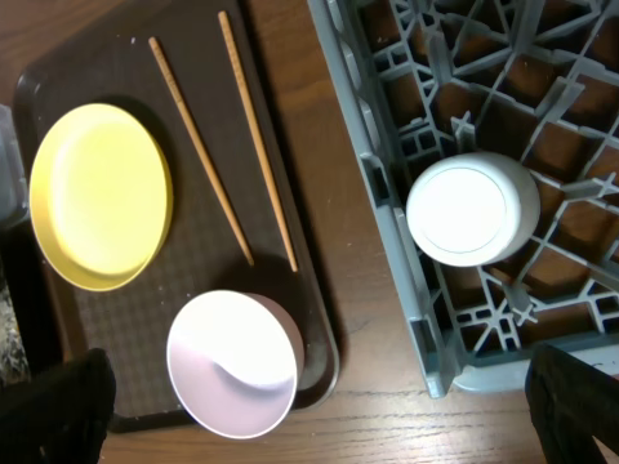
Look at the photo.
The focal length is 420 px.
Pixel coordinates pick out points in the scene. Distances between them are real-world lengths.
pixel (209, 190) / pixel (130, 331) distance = 6.8 inches
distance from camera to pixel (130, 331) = 16.9 inches
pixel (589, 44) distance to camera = 10.2 inches
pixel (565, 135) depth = 11.0 inches
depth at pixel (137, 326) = 16.8 inches
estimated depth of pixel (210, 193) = 15.2 inches
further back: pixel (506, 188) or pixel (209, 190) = pixel (209, 190)
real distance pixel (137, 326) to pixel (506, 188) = 14.6 inches
